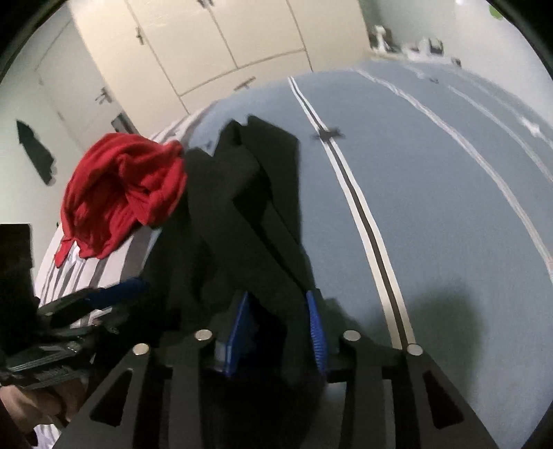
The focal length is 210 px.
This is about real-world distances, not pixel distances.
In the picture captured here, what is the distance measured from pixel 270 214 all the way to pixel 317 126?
168 millimetres

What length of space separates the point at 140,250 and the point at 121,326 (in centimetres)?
13.8

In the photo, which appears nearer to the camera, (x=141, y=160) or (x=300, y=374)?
(x=300, y=374)

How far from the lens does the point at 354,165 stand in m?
0.190

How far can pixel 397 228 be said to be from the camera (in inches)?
5.47

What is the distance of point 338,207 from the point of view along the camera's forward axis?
167mm

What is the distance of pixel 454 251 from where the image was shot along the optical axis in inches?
4.39

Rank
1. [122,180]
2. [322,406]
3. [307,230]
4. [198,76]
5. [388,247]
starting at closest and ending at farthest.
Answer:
1. [322,406]
2. [388,247]
3. [307,230]
4. [122,180]
5. [198,76]

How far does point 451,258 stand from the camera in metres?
0.110

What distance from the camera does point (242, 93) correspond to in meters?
0.505

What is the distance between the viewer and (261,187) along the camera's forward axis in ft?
0.587

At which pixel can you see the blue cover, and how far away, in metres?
(432, 207), 0.137 metres

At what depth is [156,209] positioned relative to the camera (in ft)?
0.739

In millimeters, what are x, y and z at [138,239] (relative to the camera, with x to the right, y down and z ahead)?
(-179, 0, 235)

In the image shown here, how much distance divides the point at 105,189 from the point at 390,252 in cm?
33.5

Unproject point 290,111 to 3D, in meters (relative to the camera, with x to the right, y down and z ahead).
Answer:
(0.023, -0.216, 0.313)

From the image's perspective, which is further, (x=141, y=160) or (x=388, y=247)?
(x=141, y=160)

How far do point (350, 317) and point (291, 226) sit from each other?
8.4 cm
